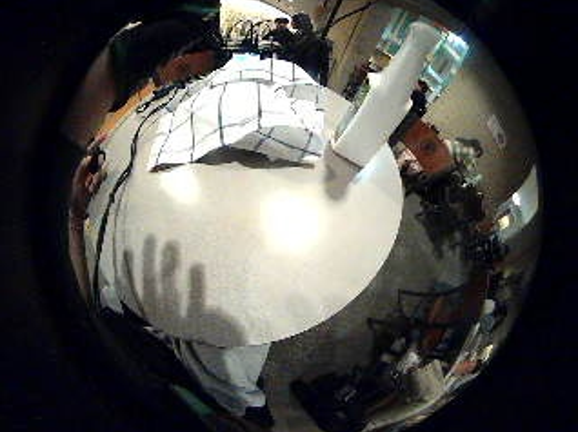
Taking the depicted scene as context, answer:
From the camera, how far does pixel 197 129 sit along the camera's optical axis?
0.146 metres

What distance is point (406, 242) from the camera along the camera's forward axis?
98.7 cm

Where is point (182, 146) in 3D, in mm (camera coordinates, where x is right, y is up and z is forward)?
(-144, 92, 141)

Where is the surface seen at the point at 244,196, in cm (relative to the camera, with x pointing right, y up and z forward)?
(-4.8, 2.0, 14.3)

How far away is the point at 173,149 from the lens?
13.5 centimetres

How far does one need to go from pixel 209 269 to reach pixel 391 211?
0.260m

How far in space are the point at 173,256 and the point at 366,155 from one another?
281 millimetres

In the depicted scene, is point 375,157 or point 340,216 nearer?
point 340,216

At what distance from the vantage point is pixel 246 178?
6.00 inches

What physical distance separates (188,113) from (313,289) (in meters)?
0.290

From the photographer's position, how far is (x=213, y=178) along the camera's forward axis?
0.142 metres

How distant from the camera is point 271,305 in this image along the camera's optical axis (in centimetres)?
10.9

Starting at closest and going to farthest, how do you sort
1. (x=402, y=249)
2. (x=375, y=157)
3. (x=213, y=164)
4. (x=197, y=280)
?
(x=197, y=280) → (x=213, y=164) → (x=375, y=157) → (x=402, y=249)

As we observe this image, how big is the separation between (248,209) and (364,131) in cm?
18.3

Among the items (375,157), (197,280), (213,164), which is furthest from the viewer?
(375,157)

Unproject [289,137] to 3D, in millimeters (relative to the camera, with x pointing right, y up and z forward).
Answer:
(1, 100, 157)

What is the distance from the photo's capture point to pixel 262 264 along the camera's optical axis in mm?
122

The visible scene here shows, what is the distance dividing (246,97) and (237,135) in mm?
80

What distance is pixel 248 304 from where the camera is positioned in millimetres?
105

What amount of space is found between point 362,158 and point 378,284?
986 mm

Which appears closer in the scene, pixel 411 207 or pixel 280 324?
pixel 280 324

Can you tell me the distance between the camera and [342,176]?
0.626 ft

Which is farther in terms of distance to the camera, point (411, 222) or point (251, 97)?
point (411, 222)
